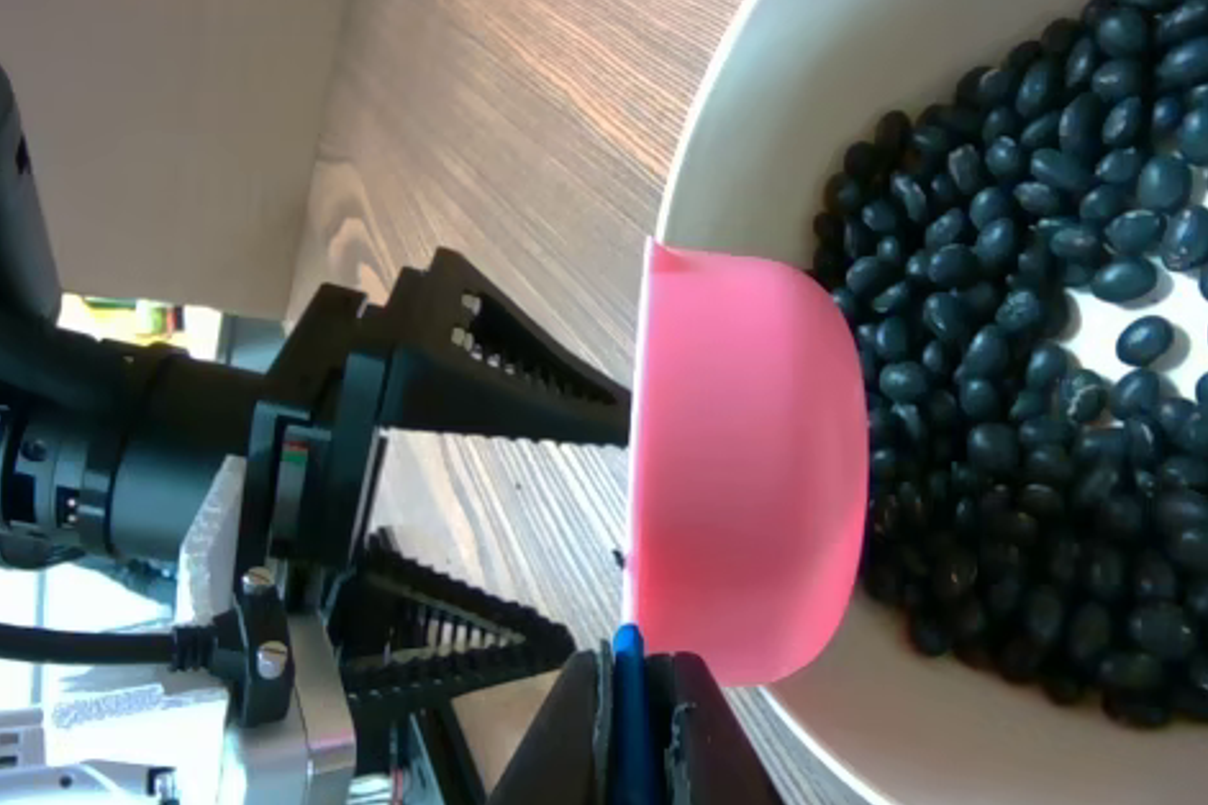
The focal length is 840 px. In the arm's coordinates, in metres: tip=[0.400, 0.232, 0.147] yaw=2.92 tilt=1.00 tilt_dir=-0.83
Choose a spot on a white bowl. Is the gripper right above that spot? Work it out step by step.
White bowl: at (886, 6)
Where the gripper would land: (1063, 598)
Gap right in the image ≈ -0.020 m
Gap up in the image ≈ 0.116 m
Image right, in the arm's axes = (cos(yaw), sin(yaw)) = (cos(2.92), sin(2.92)) = (-0.976, 0.220)
Image up, in the arm's axes = (-sin(yaw), cos(yaw)) = (-0.220, -0.976)
Move = gap right × image right + gap up × image up = -0.020 × (-0.976, 0.220) + 0.116 × (-0.220, -0.976) = (-0.006, -0.118) m
Target = tip + move = (0.400, 0.232) + (-0.006, -0.118) = (0.394, 0.114) m
Length of the move = √((-0.006)² + (-0.118)²) = 0.118 m
Lined up (within 0.02 m)? 0.118 ≥ 0.02, so no
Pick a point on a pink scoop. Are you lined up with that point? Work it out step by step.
Pink scoop: at (747, 398)
Where the gripper would land: (1063, 598)
Gap right in the image ≈ -0.011 m
Gap up in the image ≈ 0.035 m
Image right, in the arm's axes = (cos(yaw), sin(yaw)) = (cos(2.92), sin(2.92)) = (-0.976, 0.220)
Image up, in the arm's axes = (-sin(yaw), cos(yaw)) = (-0.220, -0.976)
Move = gap right × image right + gap up × image up = -0.011 × (-0.976, 0.220) + 0.035 × (-0.220, -0.976) = (0.003, -0.037) m
Target = tip + move = (0.400, 0.232) + (0.003, -0.037) = (0.403, 0.195) m
Length of the move = √(0.003² + (-0.037)²) = 0.037 m
Lined up (within 0.02 m)? 0.037 ≥ 0.02, so no
